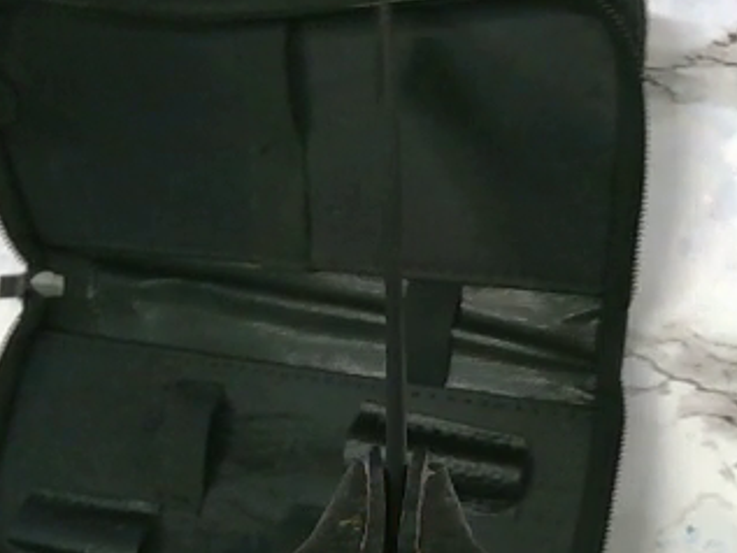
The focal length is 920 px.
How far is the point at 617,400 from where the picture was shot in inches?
10.16

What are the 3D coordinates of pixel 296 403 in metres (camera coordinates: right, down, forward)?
(-0.023, 0.041, 0.296)

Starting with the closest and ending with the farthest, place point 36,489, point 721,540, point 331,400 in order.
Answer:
point 721,540 → point 331,400 → point 36,489

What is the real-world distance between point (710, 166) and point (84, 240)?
0.208 metres

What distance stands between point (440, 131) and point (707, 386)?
106 mm

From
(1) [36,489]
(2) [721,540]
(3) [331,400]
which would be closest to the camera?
(2) [721,540]

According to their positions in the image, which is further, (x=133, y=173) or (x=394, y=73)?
(x=133, y=173)

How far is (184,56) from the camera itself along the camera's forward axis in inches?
11.28

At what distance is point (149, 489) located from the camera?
30.7cm

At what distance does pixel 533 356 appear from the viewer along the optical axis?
268 millimetres

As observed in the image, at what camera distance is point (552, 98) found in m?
0.252

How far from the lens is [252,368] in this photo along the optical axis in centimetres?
30.4

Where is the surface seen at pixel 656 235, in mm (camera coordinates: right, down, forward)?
(83, -12, 258)

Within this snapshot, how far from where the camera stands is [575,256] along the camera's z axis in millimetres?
261

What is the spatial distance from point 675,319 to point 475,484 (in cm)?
7.6

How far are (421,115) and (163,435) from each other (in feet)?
0.450

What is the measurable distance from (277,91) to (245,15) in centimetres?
2.3

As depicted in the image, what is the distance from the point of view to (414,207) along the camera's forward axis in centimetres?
27.5

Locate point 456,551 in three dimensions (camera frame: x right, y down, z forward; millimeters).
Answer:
(10, 31, 99)

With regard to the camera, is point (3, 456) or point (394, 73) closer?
point (394, 73)

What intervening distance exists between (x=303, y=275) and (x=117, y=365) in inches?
3.02

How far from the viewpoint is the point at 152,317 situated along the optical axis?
32.0cm

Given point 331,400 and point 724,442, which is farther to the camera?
point 331,400
